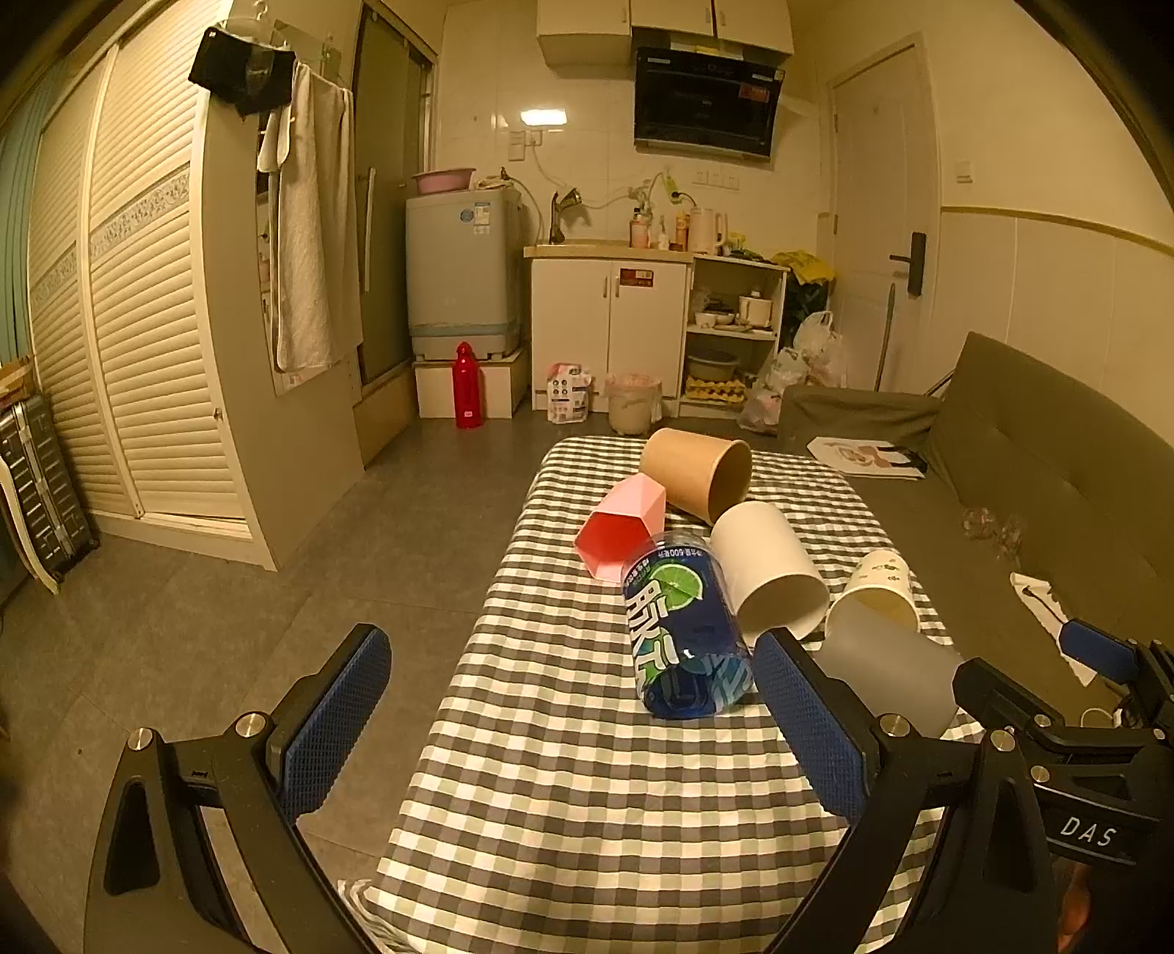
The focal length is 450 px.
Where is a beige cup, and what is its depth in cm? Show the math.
Position in the image: (703, 475)
Opposite edges: (688, 512), (701, 434)
Size in the image = √((701 − 688)² + (512 − 434)²) = 79 px
Actual size ≈ 7.4 cm
Distance from the camera = focal length × actual size ÷ size in the image = 450 × 7.4 ÷ 79 = 42.2 cm
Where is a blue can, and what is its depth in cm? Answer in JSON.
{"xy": [690, 657], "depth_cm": 21.3}
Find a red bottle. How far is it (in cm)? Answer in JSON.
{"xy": [467, 376], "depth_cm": 189.4}
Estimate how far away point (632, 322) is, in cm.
192.8
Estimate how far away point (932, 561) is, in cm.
67.7
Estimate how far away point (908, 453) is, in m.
1.073
